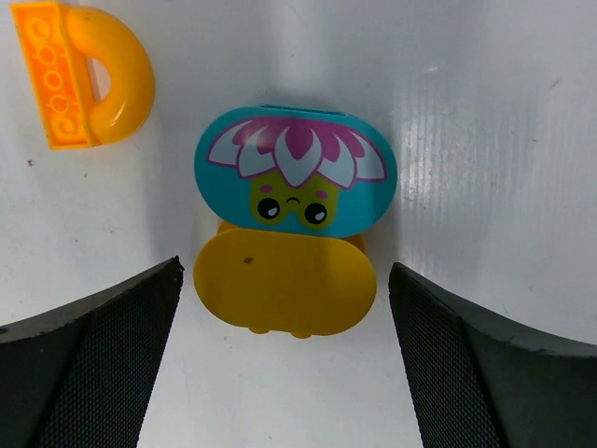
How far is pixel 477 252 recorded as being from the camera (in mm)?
152

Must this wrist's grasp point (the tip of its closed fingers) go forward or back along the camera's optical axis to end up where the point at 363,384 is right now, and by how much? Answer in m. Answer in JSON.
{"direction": "forward", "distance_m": 0.028}

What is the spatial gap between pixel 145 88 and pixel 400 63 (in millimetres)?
93

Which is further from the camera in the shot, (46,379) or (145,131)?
(145,131)

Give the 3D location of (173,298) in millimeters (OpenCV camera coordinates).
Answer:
(-48, 28, 142)

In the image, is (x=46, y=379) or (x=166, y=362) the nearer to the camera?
(x=46, y=379)

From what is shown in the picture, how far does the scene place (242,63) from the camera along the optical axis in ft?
0.433

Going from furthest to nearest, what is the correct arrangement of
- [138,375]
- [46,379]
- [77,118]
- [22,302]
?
[22,302]
[77,118]
[138,375]
[46,379]

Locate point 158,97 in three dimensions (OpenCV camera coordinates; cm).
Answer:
(-5.3, -4.9, 13.7)

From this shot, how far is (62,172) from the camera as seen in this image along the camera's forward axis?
14.8 centimetres

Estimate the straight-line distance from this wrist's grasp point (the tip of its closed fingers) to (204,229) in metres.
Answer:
0.037

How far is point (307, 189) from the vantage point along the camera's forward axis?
0.114 m

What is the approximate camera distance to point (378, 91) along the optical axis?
0.436ft

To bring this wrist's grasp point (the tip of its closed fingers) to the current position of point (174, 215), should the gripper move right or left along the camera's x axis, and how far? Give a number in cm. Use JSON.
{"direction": "left", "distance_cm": 4.5}

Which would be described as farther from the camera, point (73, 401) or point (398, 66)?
point (398, 66)

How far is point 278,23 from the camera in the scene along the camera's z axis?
0.417 feet

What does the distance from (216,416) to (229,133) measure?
0.494 feet

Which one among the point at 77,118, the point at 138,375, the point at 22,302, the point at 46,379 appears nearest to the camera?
the point at 46,379

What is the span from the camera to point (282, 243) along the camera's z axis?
0.394 ft

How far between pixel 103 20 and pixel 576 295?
0.217 meters

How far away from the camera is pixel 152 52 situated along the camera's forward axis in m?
0.132

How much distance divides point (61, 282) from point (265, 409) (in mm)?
116

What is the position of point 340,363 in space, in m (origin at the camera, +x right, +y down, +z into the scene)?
(0.020, 0.065, 0.174)

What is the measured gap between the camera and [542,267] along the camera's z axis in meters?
0.153

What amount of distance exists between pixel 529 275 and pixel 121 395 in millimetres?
160

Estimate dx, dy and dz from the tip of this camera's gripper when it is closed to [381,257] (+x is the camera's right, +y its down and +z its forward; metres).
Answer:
(0.041, -0.005, 0.005)
